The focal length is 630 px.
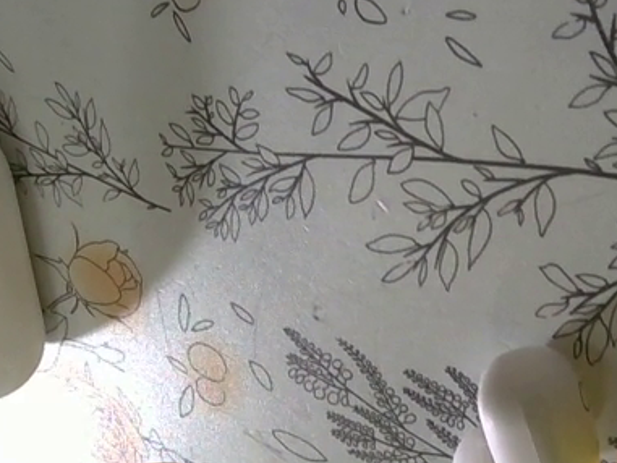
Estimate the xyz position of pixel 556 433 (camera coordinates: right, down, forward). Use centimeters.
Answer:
(3.1, 2.5, 7.6)

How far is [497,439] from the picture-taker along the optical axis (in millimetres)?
79

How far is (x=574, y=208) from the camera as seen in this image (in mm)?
79

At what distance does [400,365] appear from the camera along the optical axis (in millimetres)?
100

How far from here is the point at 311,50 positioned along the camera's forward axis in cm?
9.2

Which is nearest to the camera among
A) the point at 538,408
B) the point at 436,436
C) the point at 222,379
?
the point at 538,408

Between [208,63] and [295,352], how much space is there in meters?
0.049

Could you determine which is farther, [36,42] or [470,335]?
[36,42]

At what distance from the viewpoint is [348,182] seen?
9.5 cm

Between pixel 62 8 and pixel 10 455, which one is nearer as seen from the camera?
pixel 62 8

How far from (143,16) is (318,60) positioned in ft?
0.104

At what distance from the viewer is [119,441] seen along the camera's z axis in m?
0.143

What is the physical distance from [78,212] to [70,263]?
0.012 meters

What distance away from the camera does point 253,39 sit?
0.315ft

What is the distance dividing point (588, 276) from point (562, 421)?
1.9 centimetres

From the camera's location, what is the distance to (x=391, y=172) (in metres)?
0.091

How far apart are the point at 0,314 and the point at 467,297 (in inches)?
3.53

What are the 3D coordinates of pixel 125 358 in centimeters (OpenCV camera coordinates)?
(-3.6, 2.6, 13.3)

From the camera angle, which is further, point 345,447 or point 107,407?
point 107,407

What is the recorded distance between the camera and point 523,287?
8.5 cm

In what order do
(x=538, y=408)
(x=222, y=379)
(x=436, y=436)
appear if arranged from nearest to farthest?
(x=538, y=408) < (x=436, y=436) < (x=222, y=379)

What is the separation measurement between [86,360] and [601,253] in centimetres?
10.7

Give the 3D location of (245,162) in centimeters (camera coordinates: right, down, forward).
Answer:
(-1.0, -1.1, 10.3)
